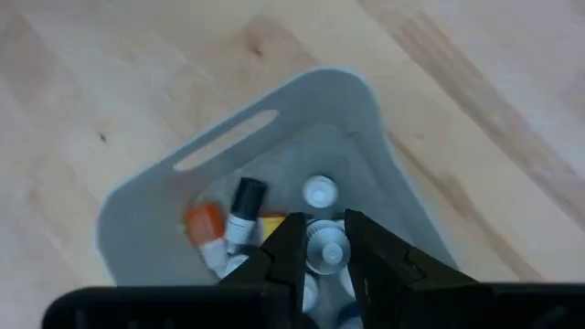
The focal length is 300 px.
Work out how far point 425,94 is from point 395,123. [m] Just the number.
0.027
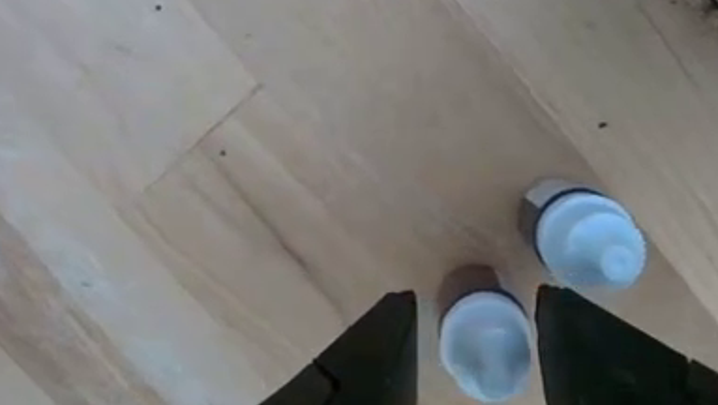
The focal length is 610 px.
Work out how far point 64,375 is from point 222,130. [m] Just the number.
0.074
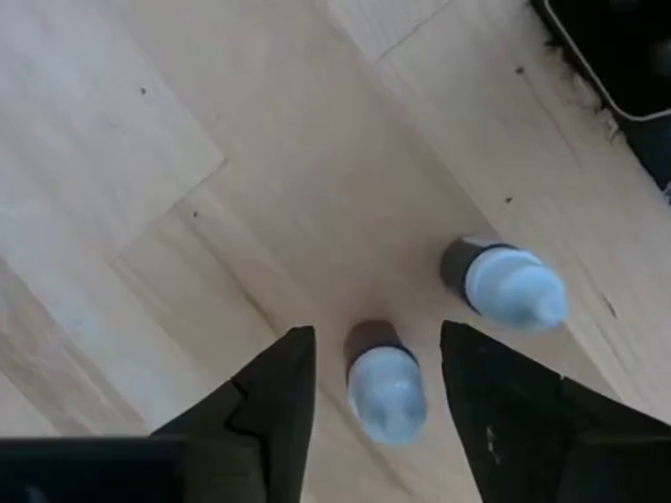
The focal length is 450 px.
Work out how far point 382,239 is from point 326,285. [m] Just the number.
0.021
